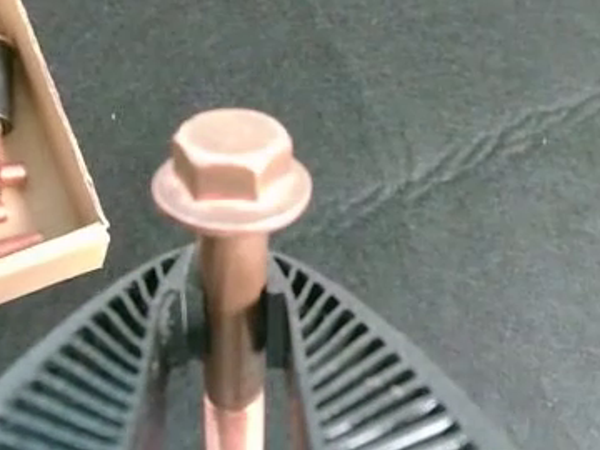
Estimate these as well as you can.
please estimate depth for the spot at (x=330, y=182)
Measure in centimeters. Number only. 33.3
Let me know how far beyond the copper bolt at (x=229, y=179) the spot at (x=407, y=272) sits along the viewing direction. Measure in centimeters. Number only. 22.0
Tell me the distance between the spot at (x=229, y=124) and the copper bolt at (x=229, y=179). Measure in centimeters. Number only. 1.0
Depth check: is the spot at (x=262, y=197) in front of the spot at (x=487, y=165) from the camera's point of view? yes
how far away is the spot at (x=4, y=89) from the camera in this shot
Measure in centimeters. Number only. 29.2
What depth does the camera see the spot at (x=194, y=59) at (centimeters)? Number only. 33.6
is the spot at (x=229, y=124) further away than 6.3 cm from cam yes
